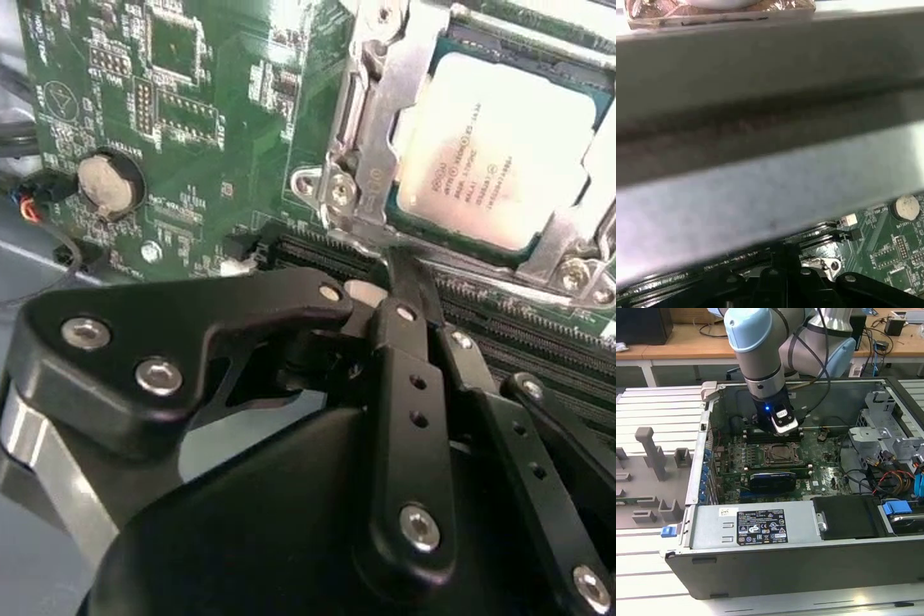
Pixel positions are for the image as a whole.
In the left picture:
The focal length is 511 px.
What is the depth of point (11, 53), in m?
0.177
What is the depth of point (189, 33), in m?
0.140
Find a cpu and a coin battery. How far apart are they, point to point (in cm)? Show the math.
Cpu: pixel (511, 154), depth ≈ 12.7 cm
Coin battery: pixel (111, 184), depth ≈ 16.9 cm
Offset across the image ≈ 12.2 cm
Depth offset = 16.9 - 12.7 = 4.2 cm
Total distance = sqrt(offset across the image^2 + depth offset^2) = sqrt(12.2^2 + 4.2^2) = 12.9 cm
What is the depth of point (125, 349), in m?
0.073
